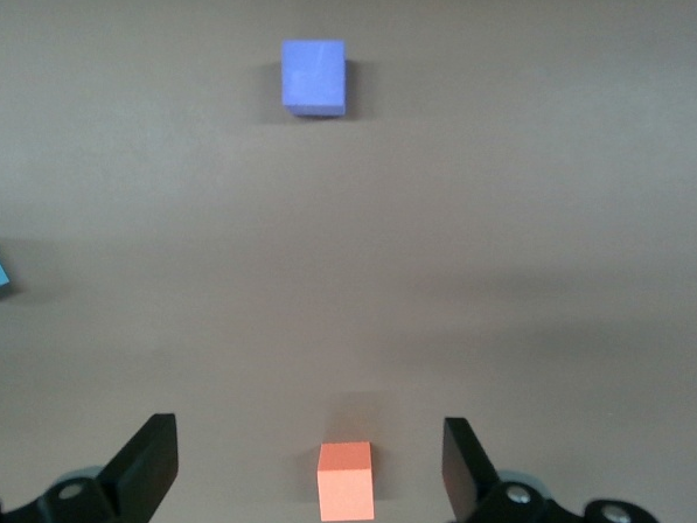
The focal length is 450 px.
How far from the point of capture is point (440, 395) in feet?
1.801

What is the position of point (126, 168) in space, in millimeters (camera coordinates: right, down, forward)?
(-253, -106, 510)

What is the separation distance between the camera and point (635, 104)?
491mm

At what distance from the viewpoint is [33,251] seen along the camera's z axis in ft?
1.732

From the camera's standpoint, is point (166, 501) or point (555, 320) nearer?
point (555, 320)

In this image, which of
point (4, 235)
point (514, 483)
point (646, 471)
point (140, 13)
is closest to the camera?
point (514, 483)

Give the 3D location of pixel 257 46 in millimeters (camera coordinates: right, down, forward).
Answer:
(-99, -234, 487)

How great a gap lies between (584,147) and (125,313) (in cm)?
56.3

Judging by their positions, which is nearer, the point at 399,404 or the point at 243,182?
the point at 243,182

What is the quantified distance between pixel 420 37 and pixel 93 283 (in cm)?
46.8

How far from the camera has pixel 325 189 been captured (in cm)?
51.1

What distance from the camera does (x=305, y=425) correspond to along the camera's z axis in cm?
55.8

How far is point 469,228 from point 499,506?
0.437 meters

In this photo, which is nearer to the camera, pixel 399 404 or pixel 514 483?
pixel 514 483

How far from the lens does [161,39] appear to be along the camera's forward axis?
487 mm

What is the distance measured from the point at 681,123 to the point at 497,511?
555 millimetres

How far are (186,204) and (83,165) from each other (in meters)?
0.126

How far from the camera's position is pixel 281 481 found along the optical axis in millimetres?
571

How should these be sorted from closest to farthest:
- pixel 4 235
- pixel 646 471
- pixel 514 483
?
1. pixel 514 483
2. pixel 4 235
3. pixel 646 471

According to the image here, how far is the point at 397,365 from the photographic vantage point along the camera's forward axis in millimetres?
544

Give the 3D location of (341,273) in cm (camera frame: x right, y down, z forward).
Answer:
(-0.8, 1.4, 52.7)

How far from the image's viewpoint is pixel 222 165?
50.8cm

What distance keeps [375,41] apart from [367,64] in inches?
1.01
